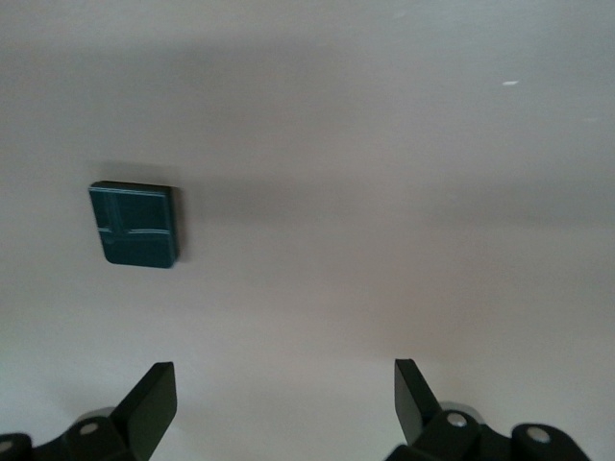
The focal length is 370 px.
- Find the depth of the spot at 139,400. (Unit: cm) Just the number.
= 11.9
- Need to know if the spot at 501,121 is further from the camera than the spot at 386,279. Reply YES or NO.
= NO
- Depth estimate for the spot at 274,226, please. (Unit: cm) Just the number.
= 35.2
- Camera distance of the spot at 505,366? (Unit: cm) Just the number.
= 41.9
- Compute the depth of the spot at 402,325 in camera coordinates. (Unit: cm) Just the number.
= 40.0
